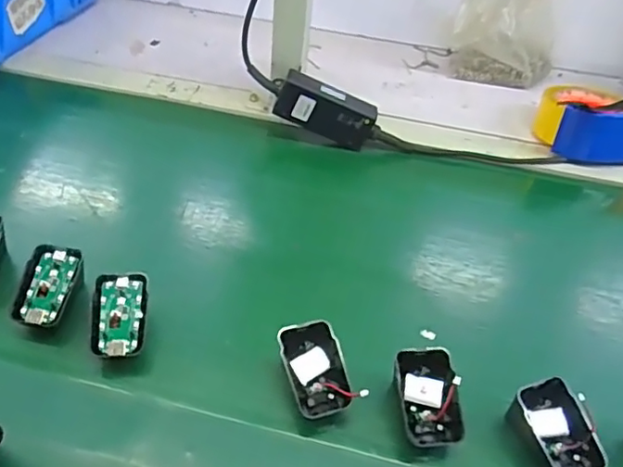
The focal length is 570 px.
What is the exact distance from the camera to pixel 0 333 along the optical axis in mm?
470

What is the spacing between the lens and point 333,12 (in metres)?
0.911

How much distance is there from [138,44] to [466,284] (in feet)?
2.024

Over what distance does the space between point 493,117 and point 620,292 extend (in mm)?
304

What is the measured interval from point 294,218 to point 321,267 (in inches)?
2.89

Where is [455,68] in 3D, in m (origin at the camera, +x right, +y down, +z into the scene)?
(0.216, -0.248, 0.865)

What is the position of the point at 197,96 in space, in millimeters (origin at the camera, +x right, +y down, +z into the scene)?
(-150, -180, 745)

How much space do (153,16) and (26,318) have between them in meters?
0.657

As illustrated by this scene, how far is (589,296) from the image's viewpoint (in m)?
0.579

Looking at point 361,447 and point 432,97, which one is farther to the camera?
point 432,97

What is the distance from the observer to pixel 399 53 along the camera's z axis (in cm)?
90.3

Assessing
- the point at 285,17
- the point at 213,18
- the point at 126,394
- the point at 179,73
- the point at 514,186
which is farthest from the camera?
the point at 213,18

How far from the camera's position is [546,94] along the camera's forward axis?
2.409 feet

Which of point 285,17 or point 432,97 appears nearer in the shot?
point 285,17

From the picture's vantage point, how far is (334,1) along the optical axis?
903 millimetres

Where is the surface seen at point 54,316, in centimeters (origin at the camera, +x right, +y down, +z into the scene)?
(-20.8, 6.7, 45.4)

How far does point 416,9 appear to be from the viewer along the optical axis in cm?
91.0

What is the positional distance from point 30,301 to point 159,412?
5.75 inches

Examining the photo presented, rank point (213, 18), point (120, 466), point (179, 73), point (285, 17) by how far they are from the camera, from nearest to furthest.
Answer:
point (120, 466)
point (285, 17)
point (179, 73)
point (213, 18)

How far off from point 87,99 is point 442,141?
0.471 metres

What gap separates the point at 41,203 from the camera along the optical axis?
577 millimetres

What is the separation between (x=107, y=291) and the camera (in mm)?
459

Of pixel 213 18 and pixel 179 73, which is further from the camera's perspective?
pixel 213 18
